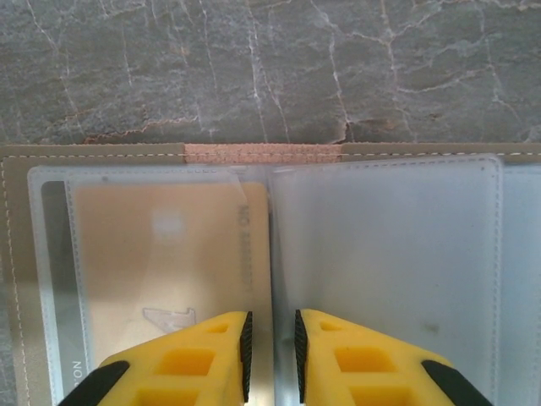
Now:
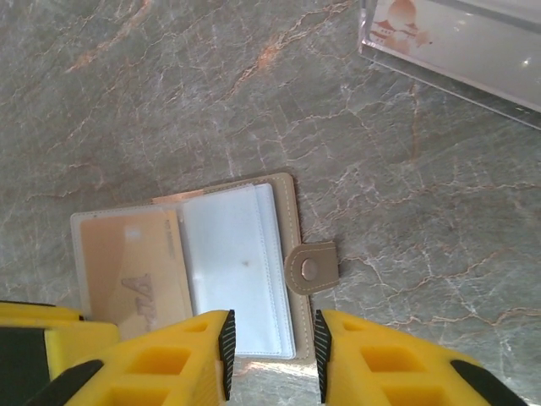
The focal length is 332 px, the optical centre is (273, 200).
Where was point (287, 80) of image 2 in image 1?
out of view
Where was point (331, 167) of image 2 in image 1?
[496, 124]
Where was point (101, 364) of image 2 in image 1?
on the gripper
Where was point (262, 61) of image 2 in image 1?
out of view
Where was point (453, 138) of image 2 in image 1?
out of view
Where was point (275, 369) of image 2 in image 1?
out of view
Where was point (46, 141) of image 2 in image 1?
out of view
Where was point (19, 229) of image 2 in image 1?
out of view
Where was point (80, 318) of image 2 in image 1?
moved
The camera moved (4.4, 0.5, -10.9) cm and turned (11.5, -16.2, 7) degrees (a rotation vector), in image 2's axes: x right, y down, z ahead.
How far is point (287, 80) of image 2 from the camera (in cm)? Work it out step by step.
In image 1: out of view, so can't triangulate
Depth ≈ 18.7 cm
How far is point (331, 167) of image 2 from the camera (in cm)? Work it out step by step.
In image 1: (496, 124)
Lens distortion: small
With the camera's turn undone = (496, 124) rotated by (-11.5, 16.2, -7) degrees = (644, 142)
Parallax in x = 644 - 331 = 313 px
Pixels from centre = 644 - 273 = 371 px
Depth = (focal length · move right - pixels from centre · move ahead) / parallax = (332 · 4.4 - 371 · (-10.9)) / 313 = (1460.8 - (-4043.9)) / 313 = 5504.7 / 313 = 17.6 cm
